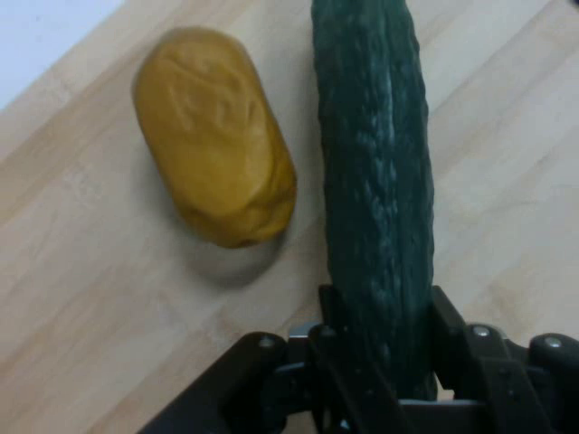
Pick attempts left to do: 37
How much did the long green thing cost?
I can't tell its price from the photo.

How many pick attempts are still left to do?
There are 37 pick attempts left to do.

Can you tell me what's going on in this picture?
A black robotic gripper is at one end of a long dark green cucumber, with a rounded yellowish-brown object lying beside it on a light wood surface.

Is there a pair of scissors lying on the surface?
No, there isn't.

How far would I have to move to get from the cucumber at pixel [375, 181] to the potato at pixel [213, 136] in a straight line?
66 millimeters

Pick the farther one: the point at [219, 330] or the point at [352, 299].
The point at [219, 330]

Which is at a greater distance from the camera, the cucumber at pixel [375, 181] or the potato at pixel [213, 136]?
The potato

